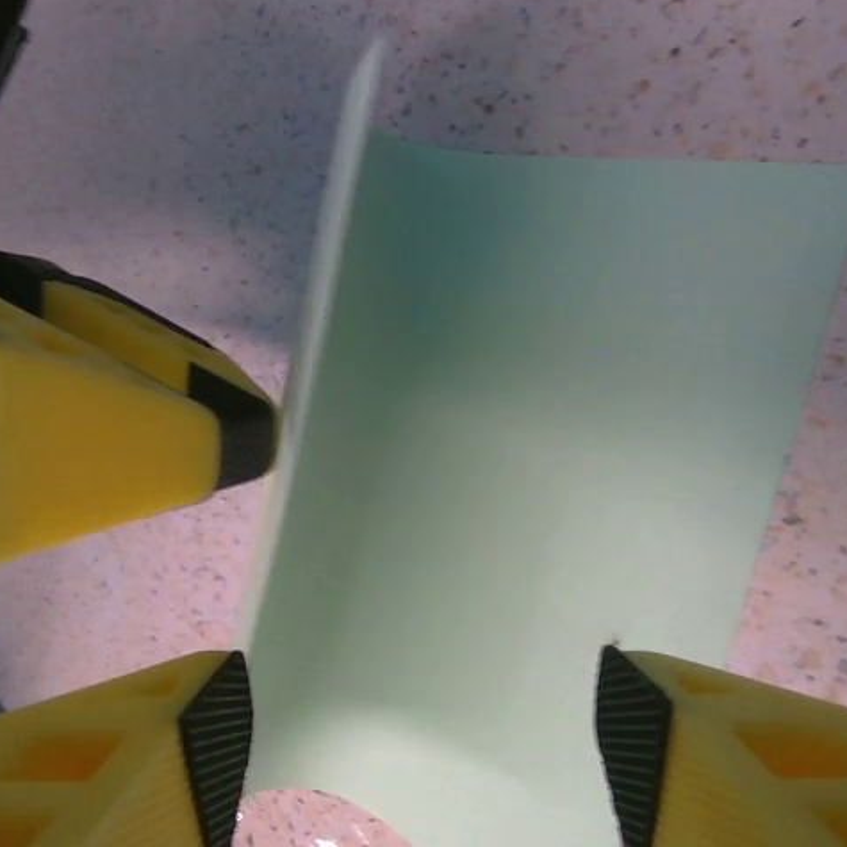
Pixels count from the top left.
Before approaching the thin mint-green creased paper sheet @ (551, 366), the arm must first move 1.2 inches right and 0.4 inches up.
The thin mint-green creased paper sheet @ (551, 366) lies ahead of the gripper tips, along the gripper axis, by 3.4 inches.
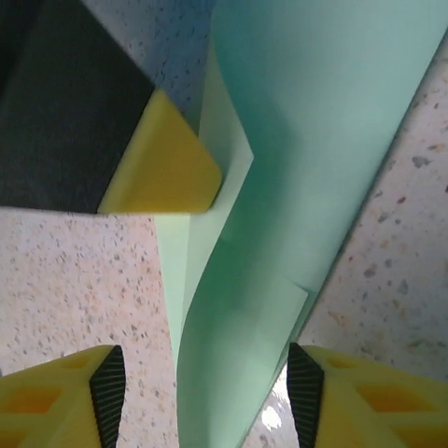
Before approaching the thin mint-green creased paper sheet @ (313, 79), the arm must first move 1.5 inches right and 2.5 inches up.
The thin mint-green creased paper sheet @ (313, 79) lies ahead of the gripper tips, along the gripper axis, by 2.8 inches.
